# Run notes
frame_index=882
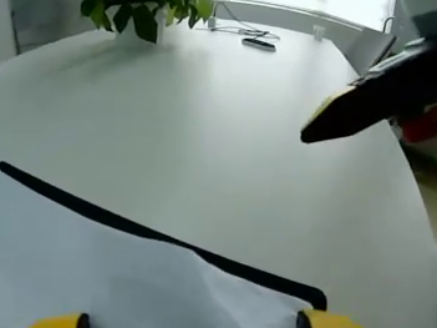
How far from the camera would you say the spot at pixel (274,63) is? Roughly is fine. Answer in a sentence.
Relative to the camera, the spot at pixel (274,63) sits at a depth of 57 centimeters.
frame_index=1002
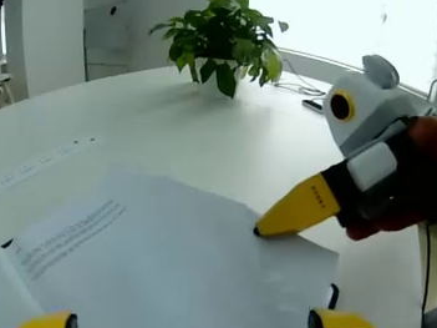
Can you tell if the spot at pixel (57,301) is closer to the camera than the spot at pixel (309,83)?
yes
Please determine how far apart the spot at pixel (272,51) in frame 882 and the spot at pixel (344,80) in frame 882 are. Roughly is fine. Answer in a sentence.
In the real scene, the spot at pixel (272,51) in frame 882 and the spot at pixel (344,80) in frame 882 are separated by 23 centimeters, point to point.
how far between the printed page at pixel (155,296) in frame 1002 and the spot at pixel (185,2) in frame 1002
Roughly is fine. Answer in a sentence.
Taking depth into account, the printed page at pixel (155,296) in frame 1002 and the spot at pixel (185,2) in frame 1002 are 279 centimeters apart.
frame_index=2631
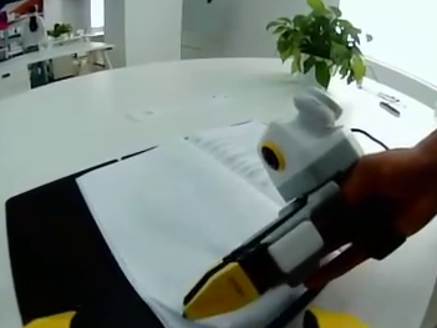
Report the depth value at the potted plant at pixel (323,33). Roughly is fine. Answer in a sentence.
The distance from the camera to the potted plant at pixel (323,33) is 83 centimeters.
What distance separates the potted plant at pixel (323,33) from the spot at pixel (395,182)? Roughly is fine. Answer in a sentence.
distance from the potted plant at pixel (323,33) to the spot at pixel (395,182) is roughly 87 centimeters
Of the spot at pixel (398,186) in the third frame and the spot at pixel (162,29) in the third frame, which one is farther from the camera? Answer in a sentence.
Given the spot at pixel (162,29) in the third frame and the spot at pixel (398,186) in the third frame, the farther one from the lens is the spot at pixel (162,29) in the third frame.
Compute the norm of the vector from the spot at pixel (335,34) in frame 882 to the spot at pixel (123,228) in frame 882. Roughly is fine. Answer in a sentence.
The spot at pixel (123,228) in frame 882 lies at a distance from the spot at pixel (335,34) in frame 882 of about 217 centimeters.
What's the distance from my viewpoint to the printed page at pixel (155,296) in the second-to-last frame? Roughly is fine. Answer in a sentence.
Looking through the camera, the printed page at pixel (155,296) in the second-to-last frame is about 20 centimeters away.
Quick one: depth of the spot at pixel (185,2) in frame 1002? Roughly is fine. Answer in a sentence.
In camera coordinates, the spot at pixel (185,2) in frame 1002 has a depth of 232 centimeters.
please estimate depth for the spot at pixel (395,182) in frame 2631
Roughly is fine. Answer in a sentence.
The distance from the camera to the spot at pixel (395,182) in frame 2631 comes out to 16 centimeters.
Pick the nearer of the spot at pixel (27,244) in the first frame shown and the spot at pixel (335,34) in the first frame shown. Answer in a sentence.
Comparing the spot at pixel (27,244) in the first frame shown with the spot at pixel (335,34) in the first frame shown, the nearer to the camera is the spot at pixel (27,244) in the first frame shown.
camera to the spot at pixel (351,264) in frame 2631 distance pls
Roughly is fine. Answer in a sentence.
Measured from the camera, the spot at pixel (351,264) in frame 2631 is 19 centimeters away.
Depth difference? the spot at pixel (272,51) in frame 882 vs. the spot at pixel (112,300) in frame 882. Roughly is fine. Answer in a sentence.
The front-to-back separation from the spot at pixel (112,300) in frame 882 back to the spot at pixel (272,51) in frame 882 is 59 centimeters.
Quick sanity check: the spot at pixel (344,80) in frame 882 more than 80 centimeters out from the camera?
no
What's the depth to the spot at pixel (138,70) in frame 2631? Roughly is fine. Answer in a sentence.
The distance between the lens and the spot at pixel (138,70) in frame 2631 is 96 centimeters.
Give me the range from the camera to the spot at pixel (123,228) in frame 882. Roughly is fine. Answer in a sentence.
The depth at the spot at pixel (123,228) in frame 882 is 16 centimeters.
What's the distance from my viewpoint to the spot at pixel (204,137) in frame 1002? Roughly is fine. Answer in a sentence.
Seen from the camera, the spot at pixel (204,137) in frame 1002 lies at a depth of 52 centimeters.
